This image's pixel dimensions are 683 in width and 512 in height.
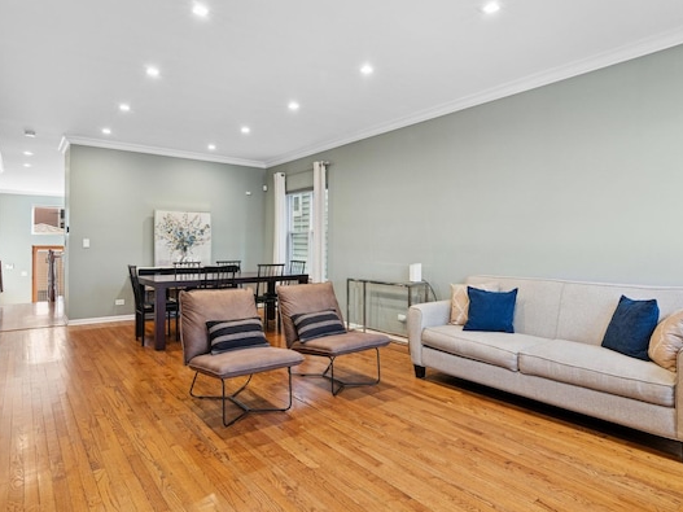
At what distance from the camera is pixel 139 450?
8.54 ft

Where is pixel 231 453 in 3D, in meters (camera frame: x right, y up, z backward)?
(-0.66, -1.18, -2.59)

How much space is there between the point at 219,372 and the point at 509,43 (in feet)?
10.8

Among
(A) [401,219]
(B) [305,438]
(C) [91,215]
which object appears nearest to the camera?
(B) [305,438]

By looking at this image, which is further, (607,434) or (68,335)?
(68,335)

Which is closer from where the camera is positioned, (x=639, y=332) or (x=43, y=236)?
(x=639, y=332)

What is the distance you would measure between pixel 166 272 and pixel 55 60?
10.6 feet

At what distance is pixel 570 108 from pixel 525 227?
1.13 m

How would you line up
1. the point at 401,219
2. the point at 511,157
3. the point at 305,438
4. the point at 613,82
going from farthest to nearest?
1. the point at 401,219
2. the point at 511,157
3. the point at 613,82
4. the point at 305,438

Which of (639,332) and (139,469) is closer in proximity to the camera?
(139,469)

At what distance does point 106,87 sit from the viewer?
4.32 m

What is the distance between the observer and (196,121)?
5.53 m

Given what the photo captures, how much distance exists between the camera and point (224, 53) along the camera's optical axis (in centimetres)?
356

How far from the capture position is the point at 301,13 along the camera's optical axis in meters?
2.95

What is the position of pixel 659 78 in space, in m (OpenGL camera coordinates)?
(2.45, 1.37, -3.32)

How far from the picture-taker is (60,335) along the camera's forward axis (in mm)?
5788

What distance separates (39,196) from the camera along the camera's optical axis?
1229 cm

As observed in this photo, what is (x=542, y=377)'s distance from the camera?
3131 mm

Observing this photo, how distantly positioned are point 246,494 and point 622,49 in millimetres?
4123

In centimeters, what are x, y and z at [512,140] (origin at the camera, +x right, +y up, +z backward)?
(170, 115, -427)

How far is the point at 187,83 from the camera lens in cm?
424

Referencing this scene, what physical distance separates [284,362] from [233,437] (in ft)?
1.94

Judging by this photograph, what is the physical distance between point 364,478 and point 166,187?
6180 mm
